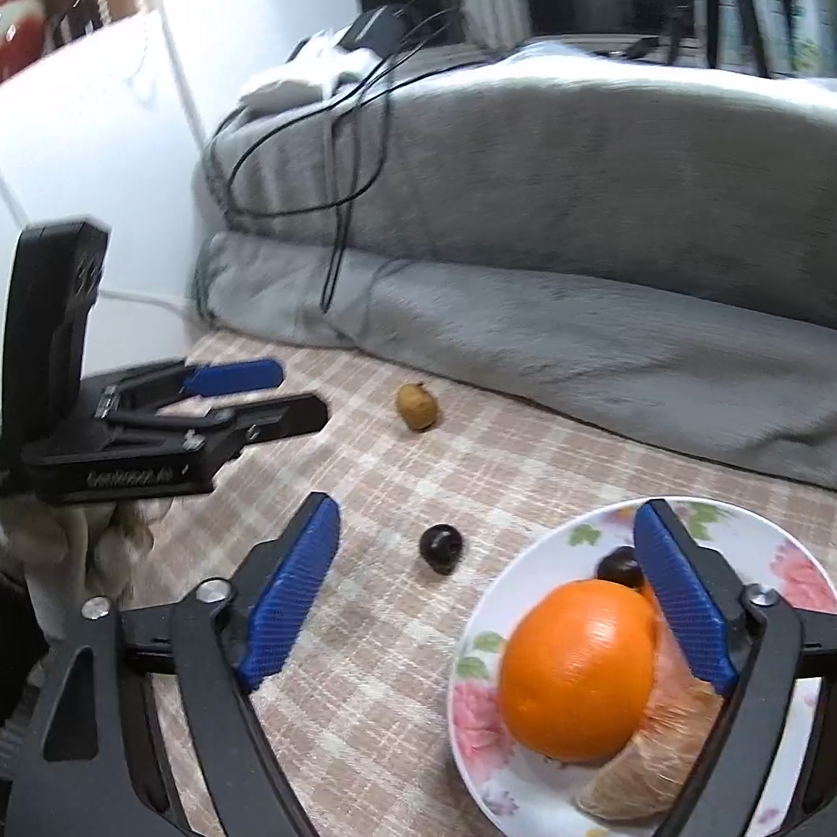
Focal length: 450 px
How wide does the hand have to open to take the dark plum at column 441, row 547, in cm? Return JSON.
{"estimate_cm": 2.4}
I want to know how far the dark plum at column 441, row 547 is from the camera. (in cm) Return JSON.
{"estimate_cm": 21.7}
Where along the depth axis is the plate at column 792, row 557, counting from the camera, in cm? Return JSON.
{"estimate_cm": 15.9}
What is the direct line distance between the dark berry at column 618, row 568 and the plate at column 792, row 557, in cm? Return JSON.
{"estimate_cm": 8.7}
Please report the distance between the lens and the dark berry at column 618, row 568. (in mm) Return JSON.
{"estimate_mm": 173}
